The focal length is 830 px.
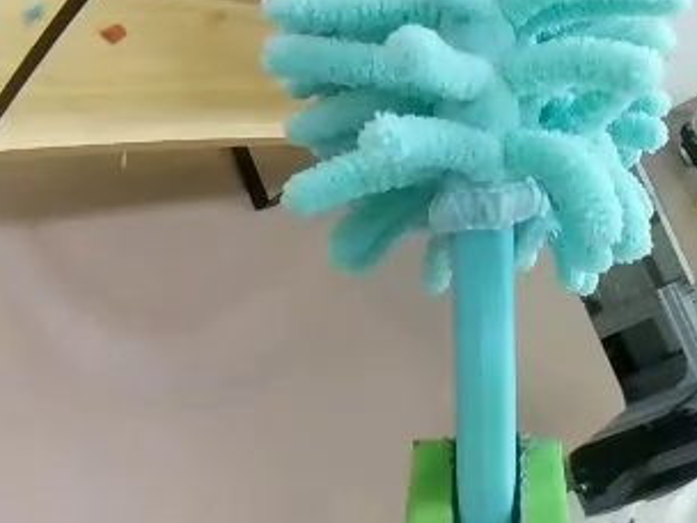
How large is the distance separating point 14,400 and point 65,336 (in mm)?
76

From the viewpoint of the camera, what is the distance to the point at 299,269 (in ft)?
2.93

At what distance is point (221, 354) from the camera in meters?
0.77

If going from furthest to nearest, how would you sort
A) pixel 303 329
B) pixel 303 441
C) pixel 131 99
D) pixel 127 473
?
pixel 303 329
pixel 303 441
pixel 127 473
pixel 131 99

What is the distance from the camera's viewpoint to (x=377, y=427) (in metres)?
0.87

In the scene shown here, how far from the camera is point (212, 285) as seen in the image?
2.631 feet

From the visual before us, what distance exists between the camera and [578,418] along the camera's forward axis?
116.1 centimetres

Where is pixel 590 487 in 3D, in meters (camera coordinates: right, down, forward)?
(0.733, 0.699, 2.427)

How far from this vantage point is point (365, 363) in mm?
903

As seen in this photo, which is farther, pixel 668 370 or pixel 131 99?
pixel 668 370

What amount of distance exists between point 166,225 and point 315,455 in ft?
0.86

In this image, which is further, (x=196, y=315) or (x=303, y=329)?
(x=303, y=329)

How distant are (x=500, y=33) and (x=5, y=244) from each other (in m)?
0.62

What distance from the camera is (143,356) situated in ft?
2.34

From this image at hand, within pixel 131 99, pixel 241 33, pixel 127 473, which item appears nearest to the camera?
pixel 131 99

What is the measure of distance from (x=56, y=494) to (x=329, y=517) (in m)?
0.28

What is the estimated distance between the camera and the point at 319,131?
0.404 ft

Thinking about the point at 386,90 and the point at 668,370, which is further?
the point at 668,370

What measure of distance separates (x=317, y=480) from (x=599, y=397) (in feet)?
1.99

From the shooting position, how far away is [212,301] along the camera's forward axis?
2.602 ft

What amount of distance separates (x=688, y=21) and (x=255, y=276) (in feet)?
6.66

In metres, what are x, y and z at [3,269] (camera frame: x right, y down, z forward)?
(-0.285, 0.005, 0.649)

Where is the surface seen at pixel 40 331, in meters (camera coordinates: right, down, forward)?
(-0.254, 0.055, 0.652)
